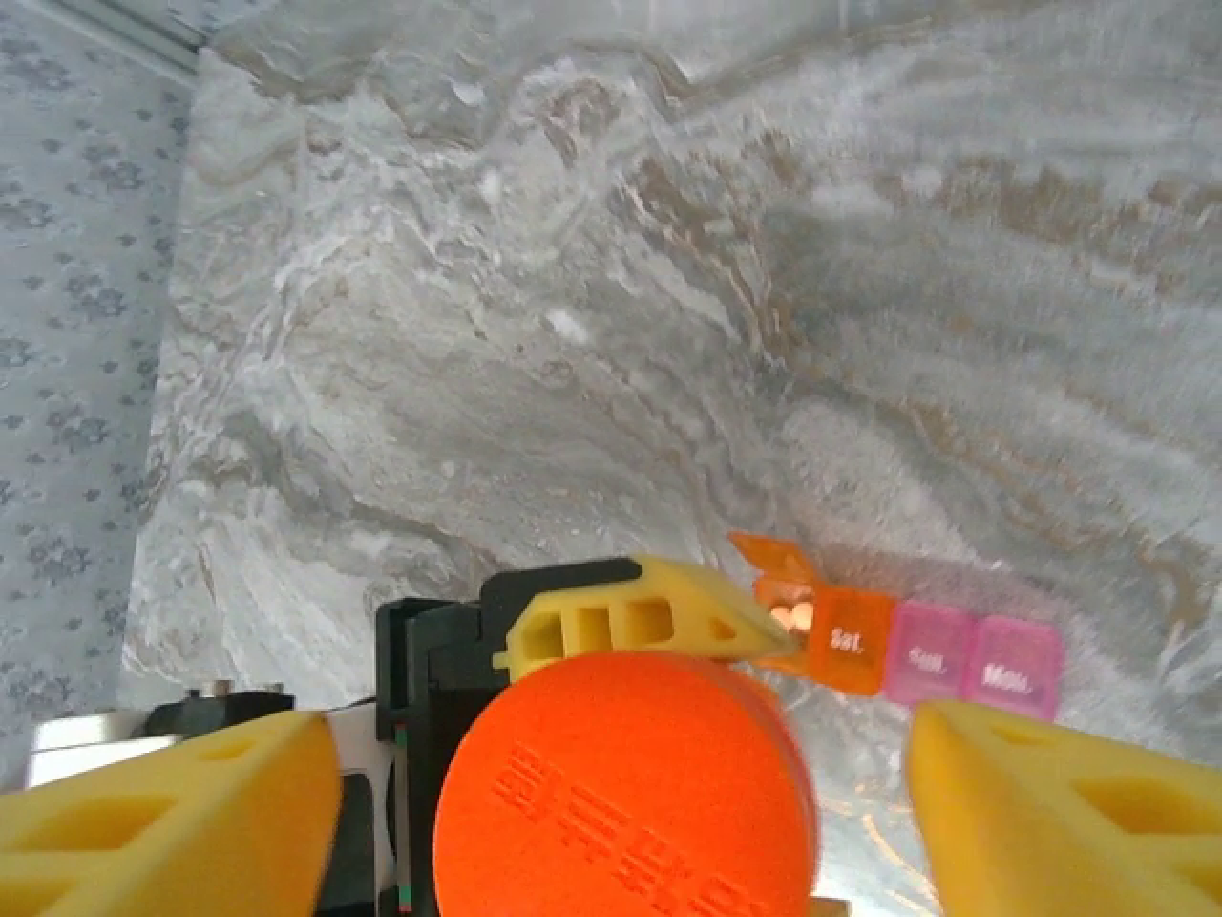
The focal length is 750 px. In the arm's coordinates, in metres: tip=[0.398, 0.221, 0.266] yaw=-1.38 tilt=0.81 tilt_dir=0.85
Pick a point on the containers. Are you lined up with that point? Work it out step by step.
Containers: pixel (917, 650)
Spot straight below the gripper: (623, 741)
Offset right in the picture: about -0.009 m (measured in the arm's xy plane; from this camera angle, the point appears right of the landing spot)
Offset up in the picture: about -0.005 m (measured in the arm's xy plane; from this camera angle, the point appears above the landing spot)
Picture right, in the arm's axes = (cos(yaw), sin(yaw)) = (cos(-1.38), sin(-1.38)) = (0.190, -0.982)
Picture up, in the arm's axes = (-sin(yaw), cos(yaw)) = (0.982, 0.190)
Move = offset right * picture right + offset up * picture up = -0.009 * (0.190, -0.982) + (-0.005) * (0.982, 0.190) = (-0.007, 0.008) m
Target = tip + move = (0.398, 0.221) + (-0.007, 0.008) = (0.391, 0.229) m
Length of the move = sqrt((-0.007)^2 + 0.008^2) = 0.011 m
Lined up (within 0.02 m)? 0.011 < 0.02, so yes
